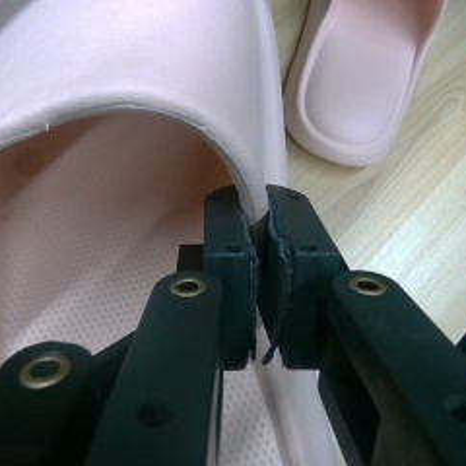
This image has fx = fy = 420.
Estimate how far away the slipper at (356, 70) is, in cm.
30.8
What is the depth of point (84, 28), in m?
0.102
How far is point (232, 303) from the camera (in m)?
0.087
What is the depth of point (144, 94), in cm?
8.8
